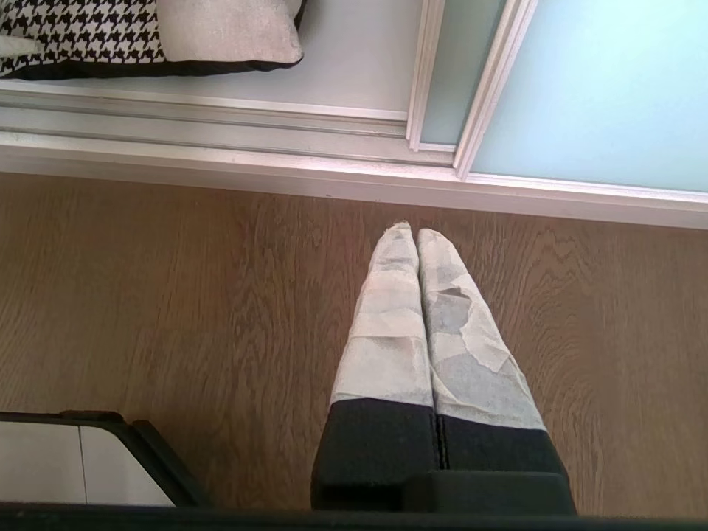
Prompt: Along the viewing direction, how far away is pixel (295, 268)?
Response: 69.5 centimetres

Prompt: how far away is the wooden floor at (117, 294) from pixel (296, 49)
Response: 42.0 centimetres

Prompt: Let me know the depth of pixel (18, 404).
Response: 65.1 centimetres

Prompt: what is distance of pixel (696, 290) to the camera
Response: 67.3 centimetres

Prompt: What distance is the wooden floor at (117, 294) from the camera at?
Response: 68.9 centimetres

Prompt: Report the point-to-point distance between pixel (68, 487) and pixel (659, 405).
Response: 69.7 centimetres

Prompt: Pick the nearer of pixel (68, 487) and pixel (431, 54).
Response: pixel (68, 487)

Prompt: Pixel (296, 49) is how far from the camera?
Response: 58.3 centimetres

